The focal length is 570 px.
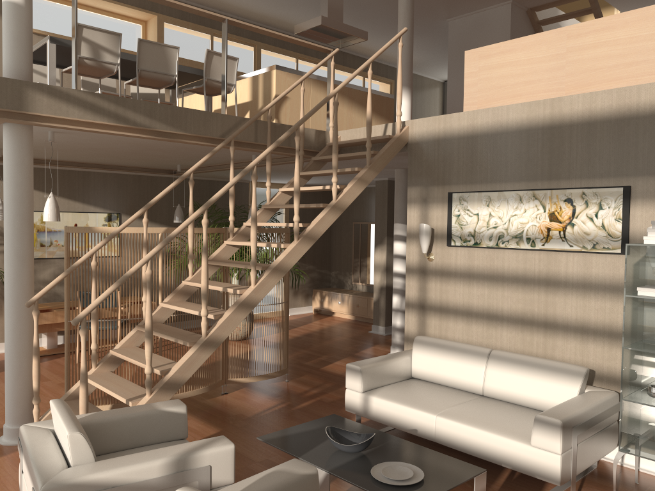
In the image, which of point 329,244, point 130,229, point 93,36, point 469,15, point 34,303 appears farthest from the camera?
point 329,244

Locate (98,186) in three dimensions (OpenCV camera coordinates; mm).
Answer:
(-3210, -831, 7962)

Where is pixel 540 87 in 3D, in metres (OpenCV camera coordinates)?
(1.76, -1.30, 4.69)

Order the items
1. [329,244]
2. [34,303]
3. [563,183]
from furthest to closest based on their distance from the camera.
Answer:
[329,244]
[563,183]
[34,303]

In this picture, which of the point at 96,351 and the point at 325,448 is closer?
the point at 325,448

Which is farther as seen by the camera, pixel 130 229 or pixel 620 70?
pixel 130 229

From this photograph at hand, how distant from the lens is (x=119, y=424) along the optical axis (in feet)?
10.6

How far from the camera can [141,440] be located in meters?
3.29

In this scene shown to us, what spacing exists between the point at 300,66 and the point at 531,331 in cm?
733

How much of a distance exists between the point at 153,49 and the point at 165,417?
3.88 m

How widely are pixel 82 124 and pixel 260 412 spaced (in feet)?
9.35

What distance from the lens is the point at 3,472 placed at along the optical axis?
3.79 m

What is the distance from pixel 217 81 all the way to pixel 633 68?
156 inches

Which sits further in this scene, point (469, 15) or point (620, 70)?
point (469, 15)

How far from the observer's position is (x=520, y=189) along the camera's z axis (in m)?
4.63

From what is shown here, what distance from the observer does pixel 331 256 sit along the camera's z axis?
11.1 metres

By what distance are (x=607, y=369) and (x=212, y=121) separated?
386cm

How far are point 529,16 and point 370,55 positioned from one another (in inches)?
135

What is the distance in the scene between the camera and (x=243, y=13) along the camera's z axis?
926 cm

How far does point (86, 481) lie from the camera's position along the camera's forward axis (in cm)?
248

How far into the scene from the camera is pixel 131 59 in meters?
5.94

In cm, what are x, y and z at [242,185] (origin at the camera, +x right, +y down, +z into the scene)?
(-145, -101, 961)

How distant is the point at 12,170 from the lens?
4.21m
